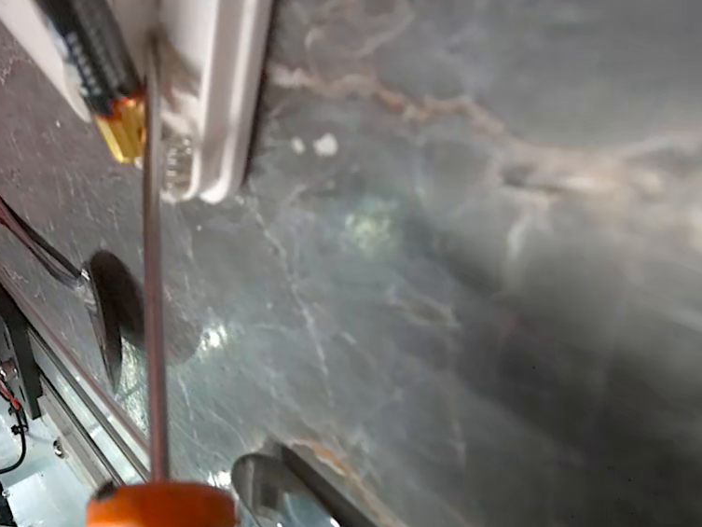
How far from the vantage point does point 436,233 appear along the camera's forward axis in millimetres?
86

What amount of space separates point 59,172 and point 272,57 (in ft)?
0.366

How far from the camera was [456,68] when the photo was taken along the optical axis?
0.078m

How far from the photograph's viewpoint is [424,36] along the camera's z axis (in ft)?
0.261

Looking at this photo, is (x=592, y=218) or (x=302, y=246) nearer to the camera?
(x=592, y=218)

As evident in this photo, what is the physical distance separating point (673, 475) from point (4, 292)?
31.1 centimetres

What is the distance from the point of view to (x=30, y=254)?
239mm

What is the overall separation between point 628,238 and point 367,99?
0.112 ft

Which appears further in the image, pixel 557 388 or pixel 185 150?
pixel 185 150

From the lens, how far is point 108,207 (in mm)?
162

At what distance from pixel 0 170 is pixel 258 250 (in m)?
0.172

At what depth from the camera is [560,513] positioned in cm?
8.6

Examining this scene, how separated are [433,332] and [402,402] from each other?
0.014 m

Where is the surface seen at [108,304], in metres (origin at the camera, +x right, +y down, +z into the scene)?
(-0.067, 0.010, 0.167)

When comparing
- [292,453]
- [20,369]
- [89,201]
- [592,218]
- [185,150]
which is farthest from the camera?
[20,369]

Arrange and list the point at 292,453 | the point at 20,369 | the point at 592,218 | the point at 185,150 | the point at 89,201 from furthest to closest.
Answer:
the point at 20,369
the point at 89,201
the point at 292,453
the point at 185,150
the point at 592,218

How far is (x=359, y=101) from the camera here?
0.292 ft

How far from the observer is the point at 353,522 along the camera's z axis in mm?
120

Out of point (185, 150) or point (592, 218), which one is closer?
point (592, 218)

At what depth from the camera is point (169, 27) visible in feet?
0.321

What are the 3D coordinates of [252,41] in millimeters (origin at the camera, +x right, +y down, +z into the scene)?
(-15, -29, 94)

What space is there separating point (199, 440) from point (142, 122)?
91mm

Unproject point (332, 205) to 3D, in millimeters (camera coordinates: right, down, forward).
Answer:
(-4, -8, 99)
